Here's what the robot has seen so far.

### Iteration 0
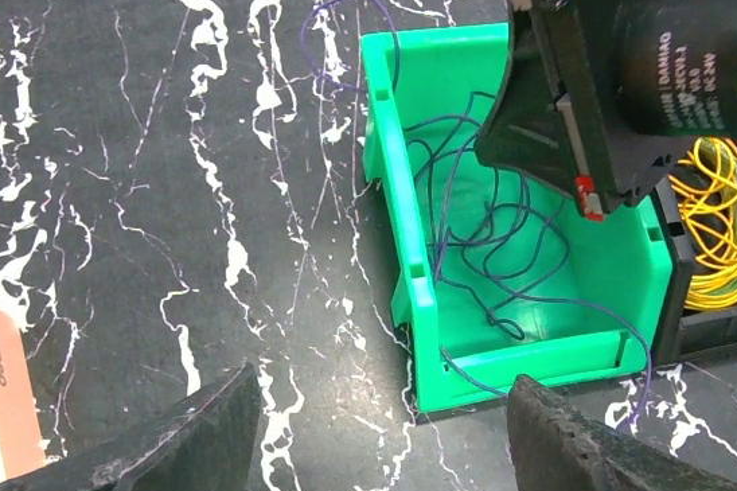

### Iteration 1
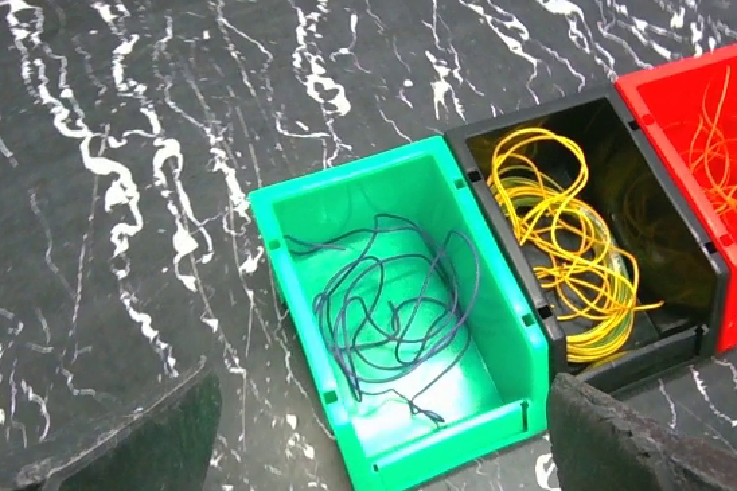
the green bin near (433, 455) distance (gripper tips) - 18cm
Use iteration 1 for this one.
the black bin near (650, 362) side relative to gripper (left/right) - right
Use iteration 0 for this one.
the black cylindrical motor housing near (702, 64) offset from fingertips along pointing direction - 7cm
